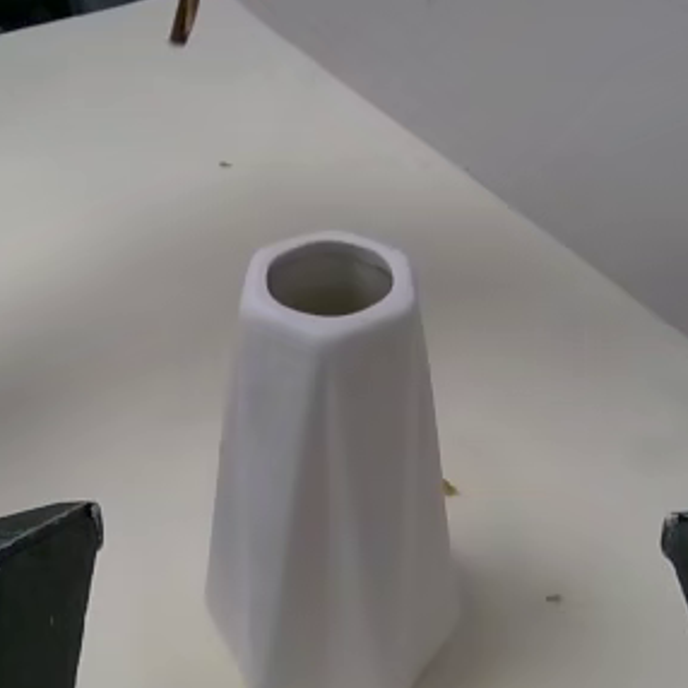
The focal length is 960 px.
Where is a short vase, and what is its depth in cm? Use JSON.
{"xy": [335, 475], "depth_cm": 23.4}
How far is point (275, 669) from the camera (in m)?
0.282
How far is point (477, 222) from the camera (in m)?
0.501
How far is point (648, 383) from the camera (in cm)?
40.8
